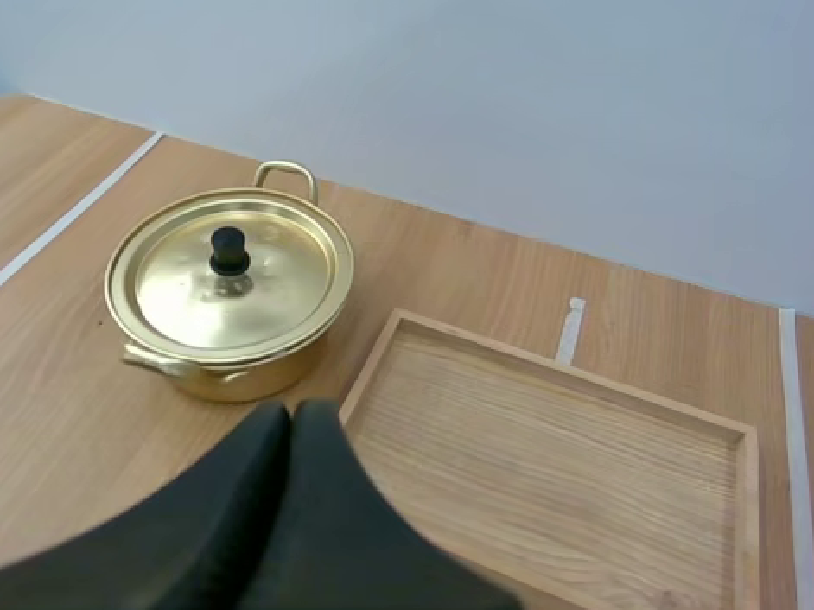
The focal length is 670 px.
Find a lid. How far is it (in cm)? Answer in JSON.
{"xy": [230, 277], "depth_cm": 45.1}
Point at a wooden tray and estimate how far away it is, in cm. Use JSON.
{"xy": [598, 496], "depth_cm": 41.7}
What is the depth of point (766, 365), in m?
0.506
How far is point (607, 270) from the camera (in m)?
0.576
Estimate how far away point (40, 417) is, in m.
0.454
